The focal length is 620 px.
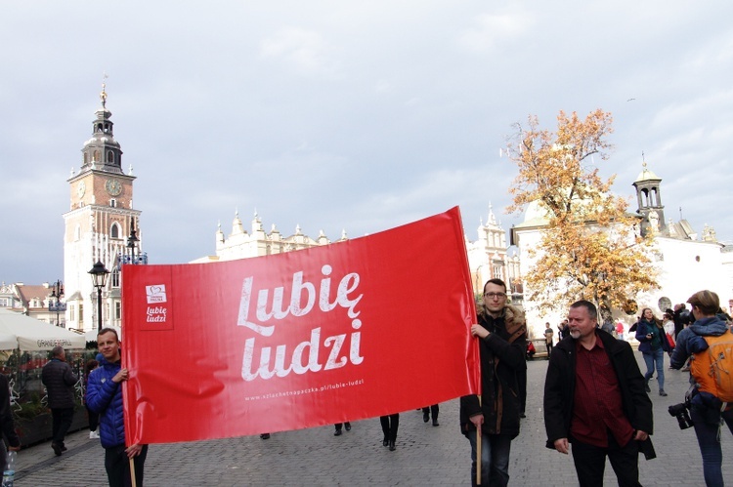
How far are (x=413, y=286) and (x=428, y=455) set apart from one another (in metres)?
4.60

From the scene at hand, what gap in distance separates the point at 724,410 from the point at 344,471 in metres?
4.72

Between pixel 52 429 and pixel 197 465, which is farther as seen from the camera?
pixel 52 429

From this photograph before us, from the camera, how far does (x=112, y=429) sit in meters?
5.20

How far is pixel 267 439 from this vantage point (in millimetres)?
11438

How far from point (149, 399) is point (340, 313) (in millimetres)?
1759

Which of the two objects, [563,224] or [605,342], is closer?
[605,342]

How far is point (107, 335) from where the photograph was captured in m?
5.38

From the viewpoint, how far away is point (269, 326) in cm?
529

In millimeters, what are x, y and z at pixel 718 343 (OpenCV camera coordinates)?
(2874, 813, 5055)

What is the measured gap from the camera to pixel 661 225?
6675 centimetres

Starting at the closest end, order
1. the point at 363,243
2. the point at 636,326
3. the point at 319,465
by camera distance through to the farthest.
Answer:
the point at 363,243
the point at 319,465
the point at 636,326

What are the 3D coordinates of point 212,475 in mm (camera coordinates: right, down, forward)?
(-2108, 3185, 8484)

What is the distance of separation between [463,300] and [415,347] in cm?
55

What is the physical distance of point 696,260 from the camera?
41.8m

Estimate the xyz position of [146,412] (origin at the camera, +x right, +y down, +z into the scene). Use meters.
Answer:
(-1.84, 1.41, 5.17)

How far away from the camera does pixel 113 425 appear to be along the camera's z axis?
5.20 meters

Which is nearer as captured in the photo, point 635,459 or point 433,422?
point 635,459

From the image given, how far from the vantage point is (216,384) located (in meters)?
5.23

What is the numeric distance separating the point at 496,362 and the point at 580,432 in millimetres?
780

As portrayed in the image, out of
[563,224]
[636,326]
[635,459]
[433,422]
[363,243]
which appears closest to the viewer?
[635,459]

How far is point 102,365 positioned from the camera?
541cm

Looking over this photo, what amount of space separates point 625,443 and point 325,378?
7.58 ft
